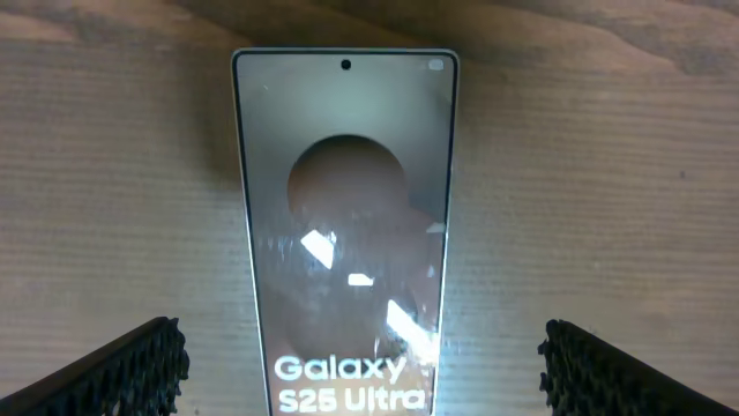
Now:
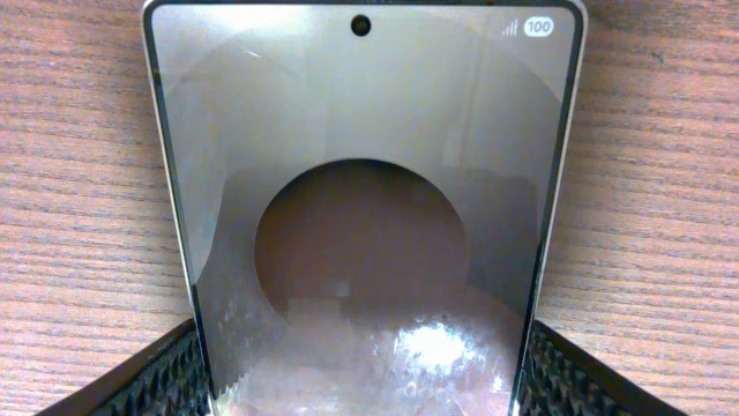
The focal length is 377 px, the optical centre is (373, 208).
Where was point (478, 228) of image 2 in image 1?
[413, 172]
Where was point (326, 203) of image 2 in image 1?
[328, 161]
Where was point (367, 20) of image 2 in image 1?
[349, 61]
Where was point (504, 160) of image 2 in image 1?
[423, 133]
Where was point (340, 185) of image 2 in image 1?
[336, 150]
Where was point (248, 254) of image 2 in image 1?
[284, 193]
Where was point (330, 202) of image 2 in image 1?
[331, 160]
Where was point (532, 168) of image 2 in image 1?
[439, 137]
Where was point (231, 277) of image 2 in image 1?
[274, 208]
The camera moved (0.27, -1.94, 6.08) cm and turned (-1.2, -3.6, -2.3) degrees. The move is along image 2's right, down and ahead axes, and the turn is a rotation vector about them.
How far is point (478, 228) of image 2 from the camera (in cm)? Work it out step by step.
In image 1: (413, 172)
Lens distortion: small
Corrected for the turn = (413, 172) rotated by (1.2, 3.6, 2.3) degrees = (439, 166)
Disparity in y = 166 - 228 = -62 px
Pixels from centre = 166 - 208 = -42 px
Depth = (focal length * move down - pixels from centre * move ahead) / disparity = (377 * (-1.94) - (-42) * 6.08) / (-62) = (-731.38 - (-255.36)) / (-62) = -476.02 / (-62) = 7.7 cm
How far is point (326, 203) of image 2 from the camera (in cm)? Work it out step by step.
In image 1: (328, 161)
Lens distortion: small
Corrected for the turn = (328, 161) rotated by (1.2, 3.6, 2.3) degrees = (354, 152)
Disparity in y = 152 - 203 = -51 px
Pixels from centre = 152 - 208 = -56 px
Depth = (focal length * move down - pixels from centre * move ahead) / disparity = (377 * (-1.94) - (-56) * 6.08) / (-51) = (-731.38 - (-340.48)) / (-51) = -390.9 / (-51) = 7.7 cm
